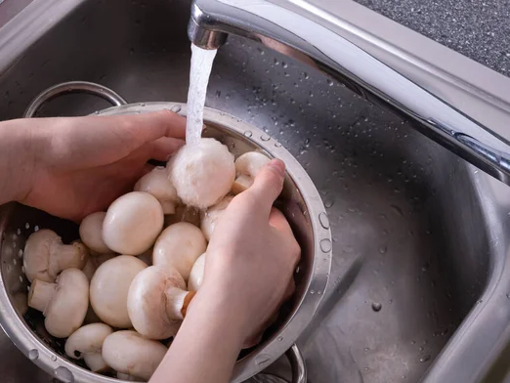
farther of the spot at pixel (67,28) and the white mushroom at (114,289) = spot at pixel (67,28)
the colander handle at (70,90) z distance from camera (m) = 0.707
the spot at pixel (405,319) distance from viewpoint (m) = 0.719
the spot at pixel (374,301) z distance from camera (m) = 0.736
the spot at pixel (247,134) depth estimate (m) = 0.698
